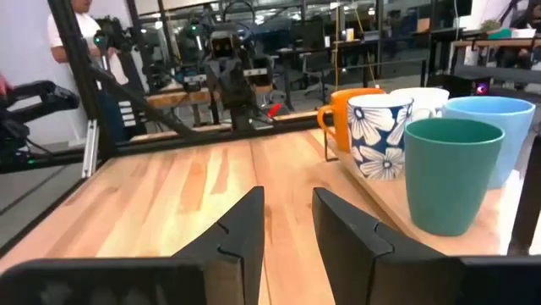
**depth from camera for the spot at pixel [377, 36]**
about 4.50m

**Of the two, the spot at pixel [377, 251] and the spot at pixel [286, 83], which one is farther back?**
the spot at pixel [286, 83]

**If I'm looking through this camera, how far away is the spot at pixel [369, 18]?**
about 4.44m

